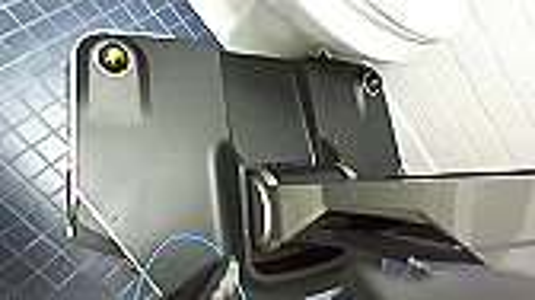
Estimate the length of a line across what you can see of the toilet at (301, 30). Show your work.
Actual span ≈ 59.9 cm
Edge pixels: (211, 30), (456, 30)
Span in pixels = 456 - 211 = 245 px
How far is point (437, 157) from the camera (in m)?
1.009
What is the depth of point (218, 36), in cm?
82.0
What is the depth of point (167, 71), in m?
0.492
